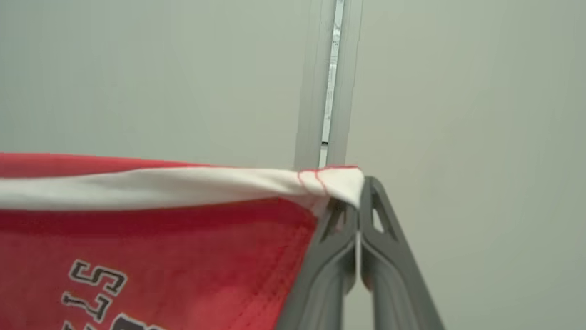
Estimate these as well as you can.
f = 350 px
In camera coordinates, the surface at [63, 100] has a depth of 60.2 cm.
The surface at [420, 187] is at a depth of 44.7 cm.
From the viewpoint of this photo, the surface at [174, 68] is 54.7 cm away.
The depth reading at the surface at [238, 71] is 52.0 cm.
